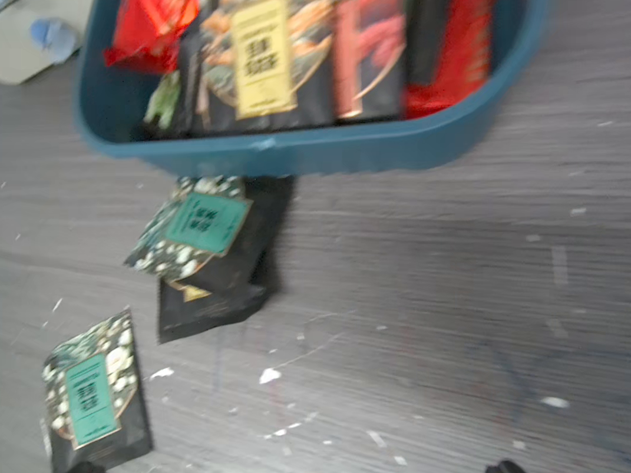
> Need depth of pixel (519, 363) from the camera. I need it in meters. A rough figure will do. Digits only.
0.18
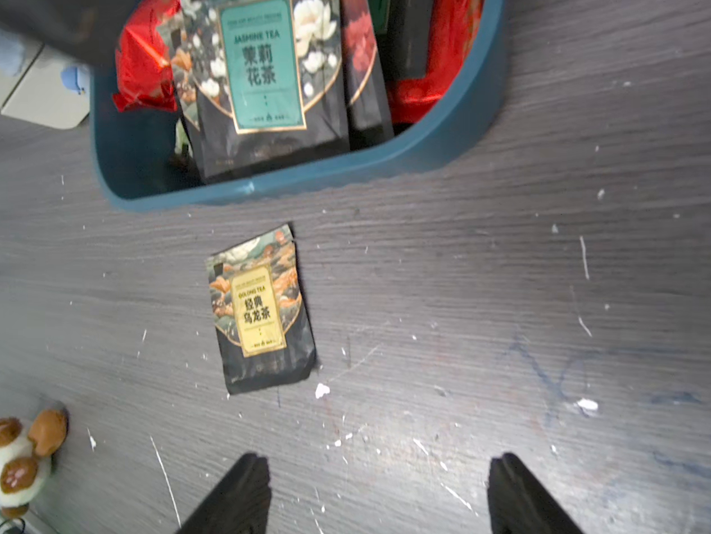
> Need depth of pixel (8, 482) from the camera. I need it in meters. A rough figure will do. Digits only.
0.39
